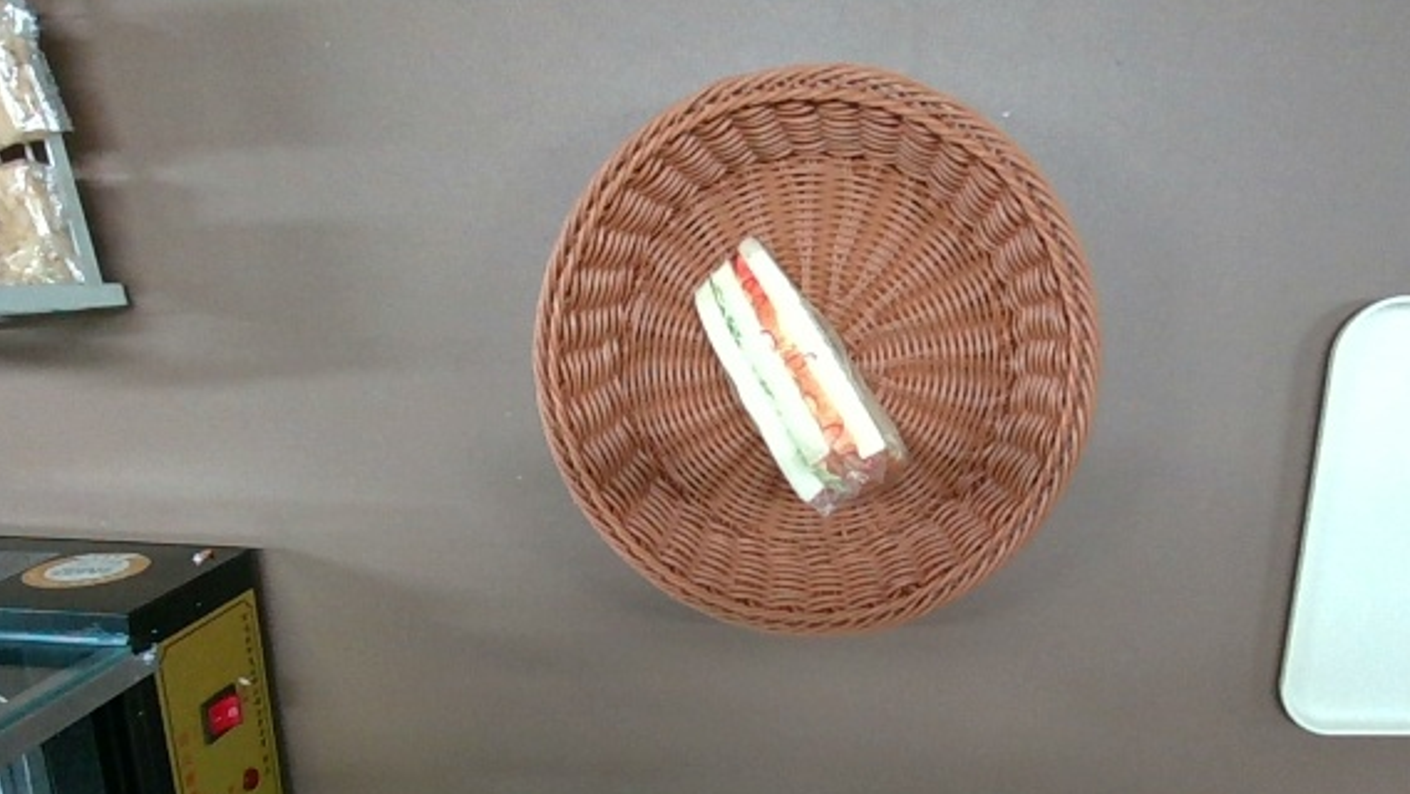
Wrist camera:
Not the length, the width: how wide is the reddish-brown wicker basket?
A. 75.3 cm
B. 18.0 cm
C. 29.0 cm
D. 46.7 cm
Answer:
C.
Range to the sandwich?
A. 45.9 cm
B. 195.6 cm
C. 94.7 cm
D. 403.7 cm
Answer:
A.
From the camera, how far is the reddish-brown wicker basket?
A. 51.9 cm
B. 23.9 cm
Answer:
A.
